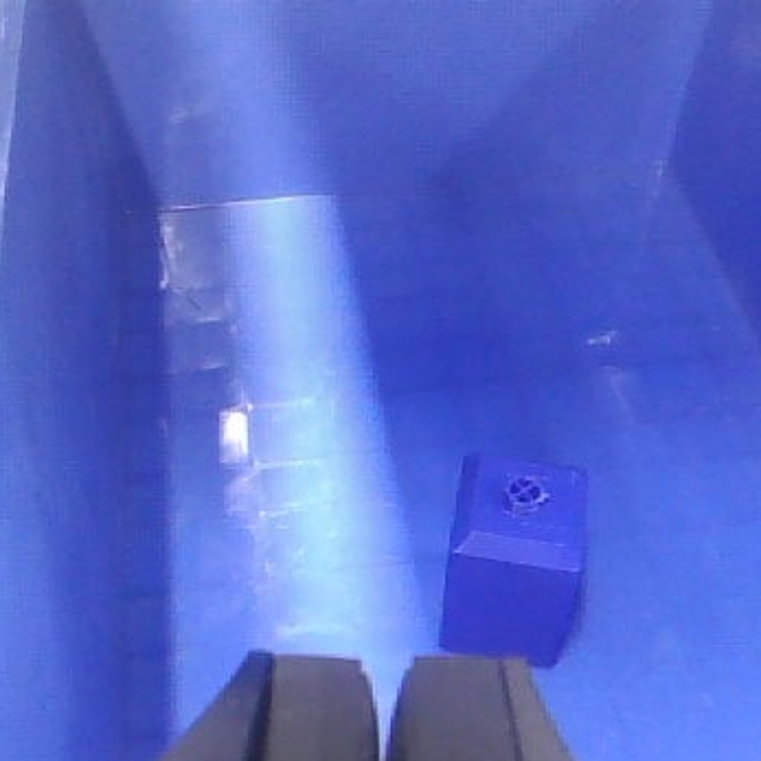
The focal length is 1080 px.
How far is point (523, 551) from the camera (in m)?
0.357
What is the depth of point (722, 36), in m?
0.523
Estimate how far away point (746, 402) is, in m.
0.493
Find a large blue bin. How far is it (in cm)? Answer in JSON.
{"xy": [29, 439], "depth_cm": 31.8}
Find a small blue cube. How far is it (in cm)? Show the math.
Pixel: (514, 560)
Edge pixels: (448, 552), (585, 569)
Size in pixels = √((585 - 448)² + (569 - 552)²) = 138 px
True size ≈ 4.5 cm
Depth = focal length × true size / size in pixels = 1080 × 4.5 / 138 = 35.2 cm
